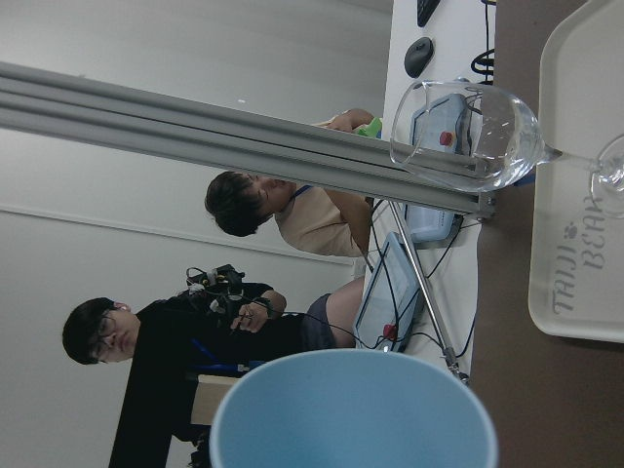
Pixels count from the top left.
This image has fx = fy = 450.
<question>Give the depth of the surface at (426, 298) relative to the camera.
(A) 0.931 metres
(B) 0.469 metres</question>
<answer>A</answer>
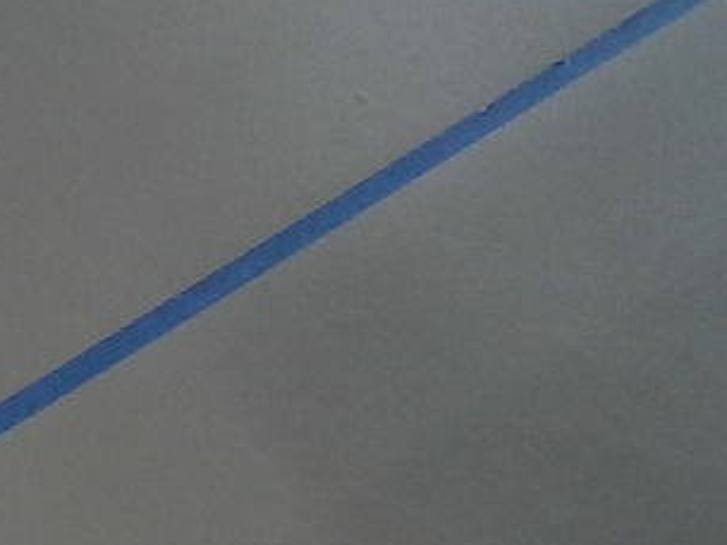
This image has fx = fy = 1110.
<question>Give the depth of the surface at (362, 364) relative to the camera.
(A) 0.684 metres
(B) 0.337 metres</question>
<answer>B</answer>
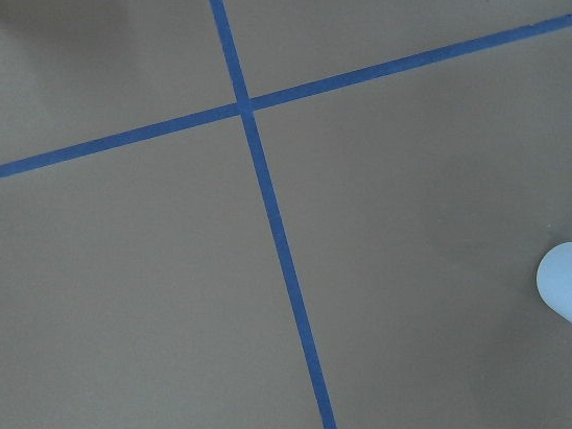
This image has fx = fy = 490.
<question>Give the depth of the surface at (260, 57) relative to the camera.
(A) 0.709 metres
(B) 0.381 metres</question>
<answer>B</answer>
